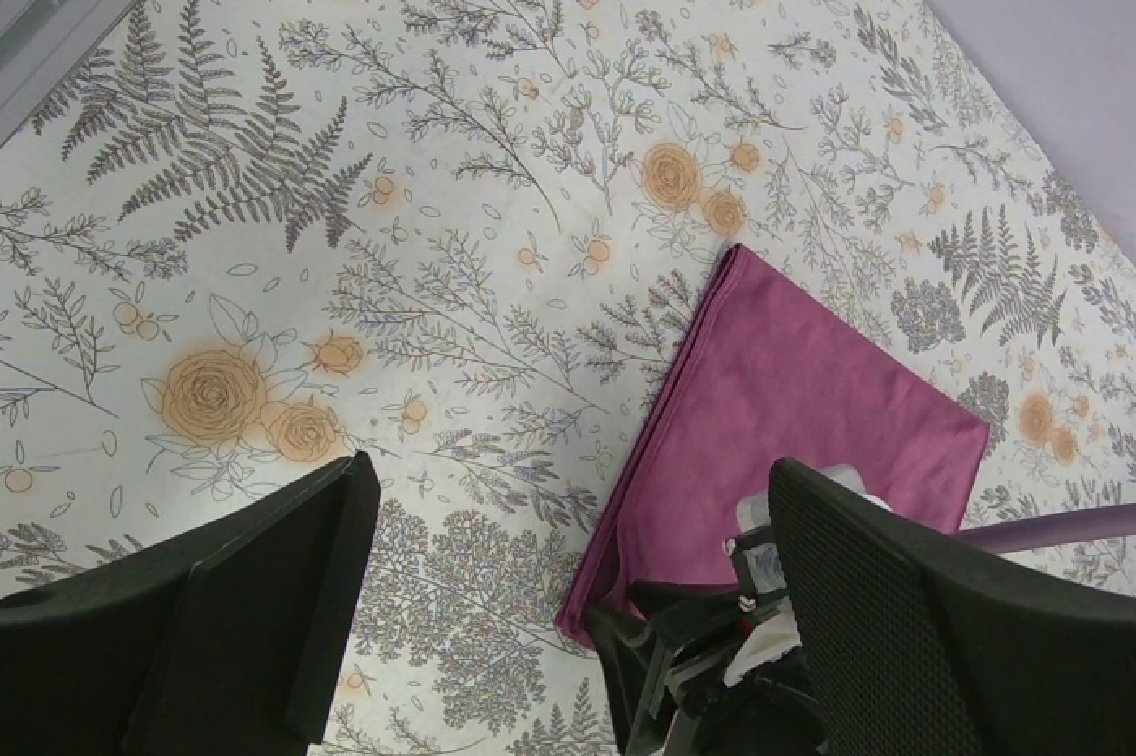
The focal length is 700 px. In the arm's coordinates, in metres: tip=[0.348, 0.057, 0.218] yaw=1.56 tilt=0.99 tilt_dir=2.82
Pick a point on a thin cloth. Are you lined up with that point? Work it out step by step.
Thin cloth: at (783, 386)
Spot straight below the gripper: (393, 433)
Gap right in the picture ≈ 0.234 m
Gap up in the picture ≈ 0.026 m
Picture right, in the arm's axes = (cos(yaw), sin(yaw)) = (cos(1.56), sin(1.56)) = (0.011, 1.000)
Picture up, in the arm's axes = (-sin(yaw), cos(yaw)) = (-1.000, 0.011)
Move = gap right × picture right + gap up × picture up = 0.234 × (0.011, 1.000) + 0.026 × (-1.000, 0.011) = (-0.023, 0.234) m
Goal = tip + move = (0.348, 0.057) + (-0.023, 0.234) = (0.325, 0.291) m
Length of the move = √((-0.023)² + 0.234²) = 0.235 m
Lined up (within 0.02 m)? 0.235 ≥ 0.02, so no
